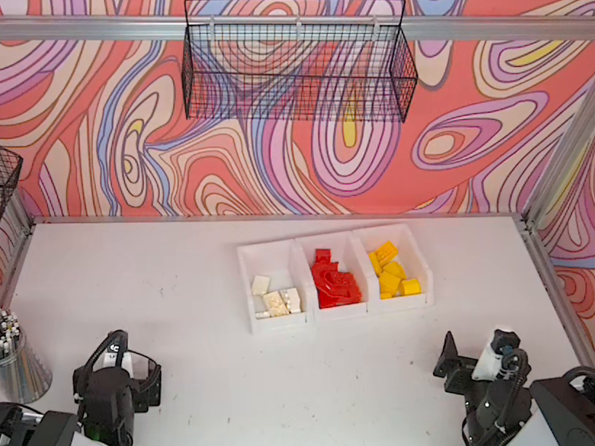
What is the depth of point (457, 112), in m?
1.085
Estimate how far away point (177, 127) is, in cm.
111.5
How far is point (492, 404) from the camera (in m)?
0.714
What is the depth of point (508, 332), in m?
0.797
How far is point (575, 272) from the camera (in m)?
1.132
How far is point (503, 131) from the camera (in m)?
1.126
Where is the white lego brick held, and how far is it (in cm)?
(276, 305), 106.4 cm
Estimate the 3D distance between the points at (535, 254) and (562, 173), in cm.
18.7
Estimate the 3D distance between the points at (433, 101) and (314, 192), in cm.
32.4
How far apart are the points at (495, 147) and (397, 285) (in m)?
0.385
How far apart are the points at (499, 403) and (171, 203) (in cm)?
83.3
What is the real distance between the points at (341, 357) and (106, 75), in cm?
70.2
